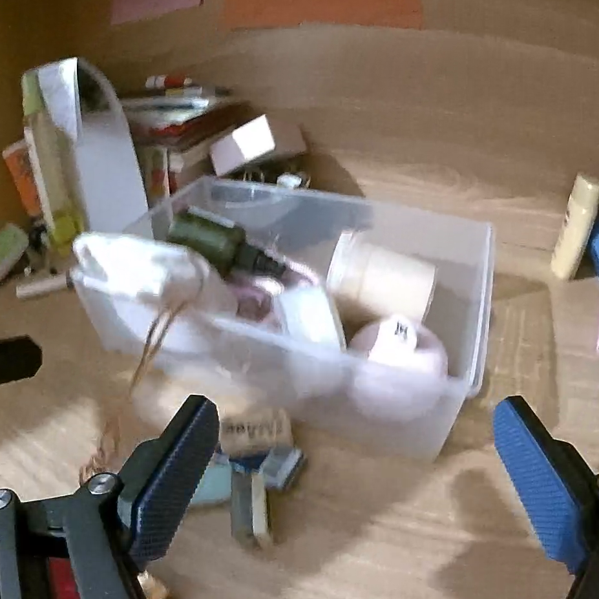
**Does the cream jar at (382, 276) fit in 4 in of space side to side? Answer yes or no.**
yes

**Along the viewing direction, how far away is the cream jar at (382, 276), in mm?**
254 mm

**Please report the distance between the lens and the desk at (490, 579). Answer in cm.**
15.4 cm

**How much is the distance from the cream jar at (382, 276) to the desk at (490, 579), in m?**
0.190 m

